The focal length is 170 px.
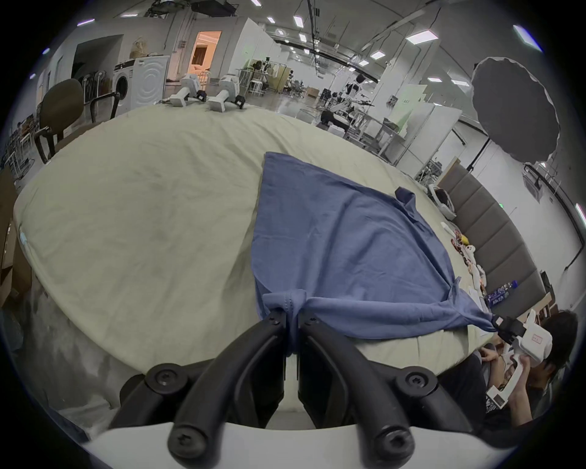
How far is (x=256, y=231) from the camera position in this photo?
0.788 ft

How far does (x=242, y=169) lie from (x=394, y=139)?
4.584 meters

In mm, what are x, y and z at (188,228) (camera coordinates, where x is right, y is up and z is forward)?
(-142, 10, 209)

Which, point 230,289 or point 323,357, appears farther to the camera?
point 230,289

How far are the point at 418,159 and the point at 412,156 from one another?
11.04 inches

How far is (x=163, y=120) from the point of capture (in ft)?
1.327

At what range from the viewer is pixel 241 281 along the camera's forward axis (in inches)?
7.63

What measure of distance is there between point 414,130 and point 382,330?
4.109m

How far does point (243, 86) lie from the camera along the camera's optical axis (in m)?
4.038

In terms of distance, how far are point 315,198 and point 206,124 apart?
0.458 meters

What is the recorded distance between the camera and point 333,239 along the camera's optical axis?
0.282 m

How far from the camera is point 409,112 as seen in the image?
8.280 feet

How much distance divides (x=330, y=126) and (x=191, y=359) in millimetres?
3746

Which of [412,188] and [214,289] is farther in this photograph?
[412,188]

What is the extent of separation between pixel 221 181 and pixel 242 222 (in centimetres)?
10.6

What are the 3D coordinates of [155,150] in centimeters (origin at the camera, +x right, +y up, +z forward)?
(-32.0, 19.9, 28.9)

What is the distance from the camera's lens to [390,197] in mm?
485

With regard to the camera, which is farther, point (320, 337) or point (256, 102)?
point (256, 102)

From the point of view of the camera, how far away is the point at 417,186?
0.947 meters

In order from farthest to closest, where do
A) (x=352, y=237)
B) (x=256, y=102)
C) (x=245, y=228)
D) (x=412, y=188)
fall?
(x=256, y=102) > (x=412, y=188) > (x=352, y=237) > (x=245, y=228)

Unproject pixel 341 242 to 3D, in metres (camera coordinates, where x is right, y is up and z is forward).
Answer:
(0.082, -0.012, 0.286)

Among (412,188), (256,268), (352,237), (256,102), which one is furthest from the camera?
(256,102)

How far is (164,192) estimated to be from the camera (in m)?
0.230
